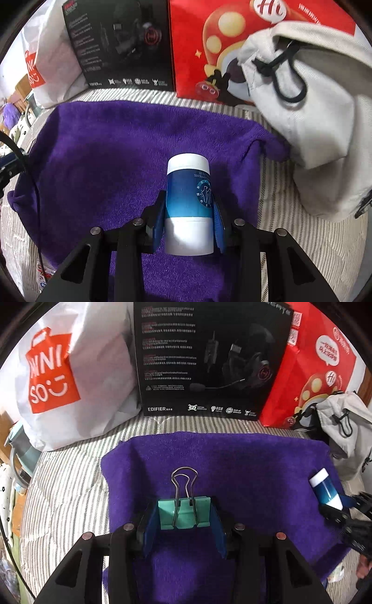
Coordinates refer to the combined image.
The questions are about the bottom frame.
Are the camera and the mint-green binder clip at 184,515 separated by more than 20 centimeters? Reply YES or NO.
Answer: NO
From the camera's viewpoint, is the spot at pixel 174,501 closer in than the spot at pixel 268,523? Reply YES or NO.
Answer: YES
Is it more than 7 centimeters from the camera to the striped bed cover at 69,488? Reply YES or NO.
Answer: YES
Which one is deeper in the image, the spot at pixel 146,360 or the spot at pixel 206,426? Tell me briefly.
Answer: The spot at pixel 206,426 sits farther back.
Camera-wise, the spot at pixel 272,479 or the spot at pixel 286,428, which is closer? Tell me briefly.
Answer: The spot at pixel 272,479 is closer to the camera.
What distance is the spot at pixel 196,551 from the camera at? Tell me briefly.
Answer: Roughly 11.8 centimeters.
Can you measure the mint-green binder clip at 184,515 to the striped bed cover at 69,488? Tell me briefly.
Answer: About 16.7 centimeters, straight-line.
